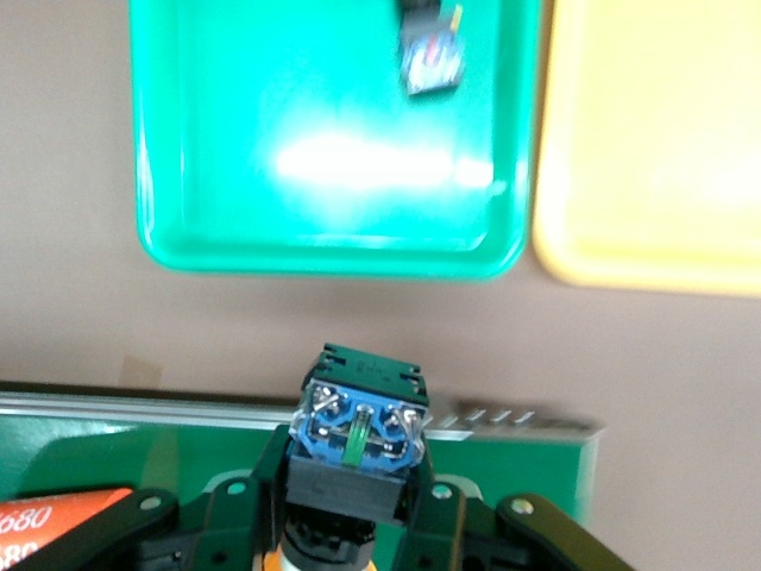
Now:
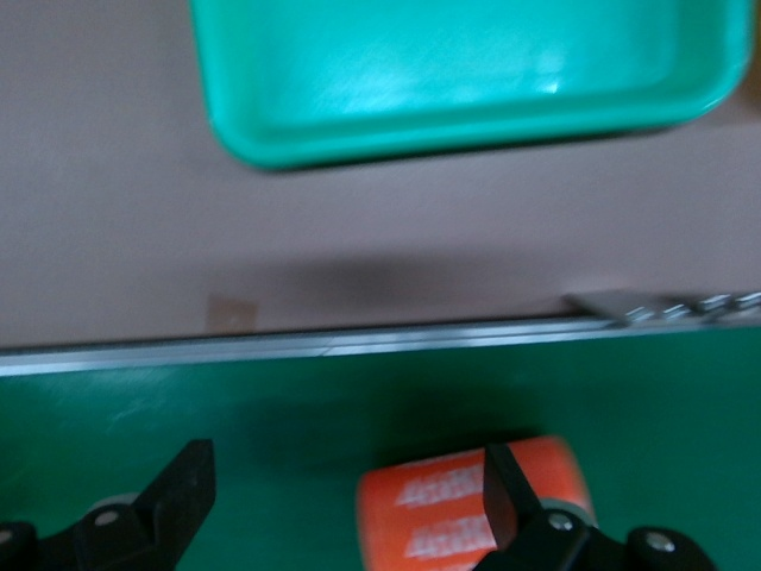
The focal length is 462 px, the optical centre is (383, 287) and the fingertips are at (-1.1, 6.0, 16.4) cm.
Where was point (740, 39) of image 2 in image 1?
[520, 230]
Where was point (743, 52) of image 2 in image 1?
[521, 240]
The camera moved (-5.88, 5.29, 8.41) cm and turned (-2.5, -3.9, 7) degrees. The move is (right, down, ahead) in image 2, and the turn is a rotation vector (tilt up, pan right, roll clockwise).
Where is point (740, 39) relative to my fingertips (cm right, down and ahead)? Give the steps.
In image 1: (520, 230)
Lens distortion: small
Corrected for the turn = (520, 230) rotated by (2.5, 3.9, -7) degrees = (546, 189)
Disparity in x = 546 − 740 = -194 px
Pixels from centre = 546 − 383 = 163 px
Depth = (focal length × move right − pixels from centre × move ahead) / disparity = (462 × (-5.88) − 163 × 8.41) / (-194) = (-2716.56 − 1370.83) / (-194) = -4087.39 / (-194) = 21.1 cm
Right of the camera = (x − centre x) × depth / focal length = (740 − 383) × 21.1 / 462 = 16.3 cm
Down from the camera = (y − centre y) × depth / focal length = (39 − 287) × 21.1 / 462 = -11.3 cm
From the fingertips = (right, down, depth) − fingertips = (16.3, -11.3, 21.1) − (-1.1, 6.0, 16.4) = (17.4, -17.3, 4.7) cm
Would the fingertips close on that exact spot? no
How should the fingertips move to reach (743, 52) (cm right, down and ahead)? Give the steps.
In image 1: (521, 240)
Lens distortion: small
Corrected for the turn = (521, 240) rotated by (2.5, 3.9, -7) degrees = (549, 199)
Disparity in x = 549 − 743 = -194 px
Pixels from centre = 549 − 383 = 166 px
Depth = (focal length × move right − pixels from centre × move ahead) / disparity = (462 × (-5.88) − 166 × 8.41) / (-194) = (-2716.56 − 1396.06) / (-194) = -4112.62 / (-194) = 21.2 cm
Right of the camera ≈ 16.7 cm
Down from the camera ≈ -10.9 cm
From the fingertips = (right, down, depth) − fingertips = (16.7, -10.9, 21.2) − (-1.1, 6.0, 16.4) = (17.8, -16.9, 4.8) cm
Would the fingertips close on that exact spot? no
